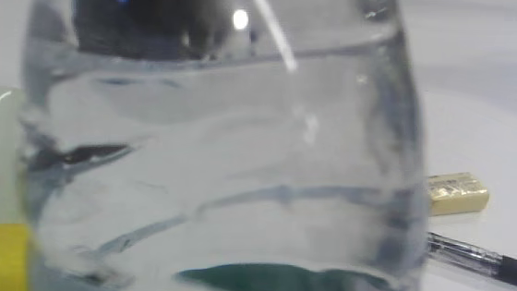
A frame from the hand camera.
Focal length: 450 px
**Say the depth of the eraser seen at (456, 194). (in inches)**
I'd say 9.4 in.

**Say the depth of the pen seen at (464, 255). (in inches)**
I'd say 8.4 in.

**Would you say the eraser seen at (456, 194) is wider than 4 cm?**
no

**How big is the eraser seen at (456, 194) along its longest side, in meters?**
It comes to about 0.031 m.

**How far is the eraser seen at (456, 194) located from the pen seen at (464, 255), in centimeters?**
~3.9 cm

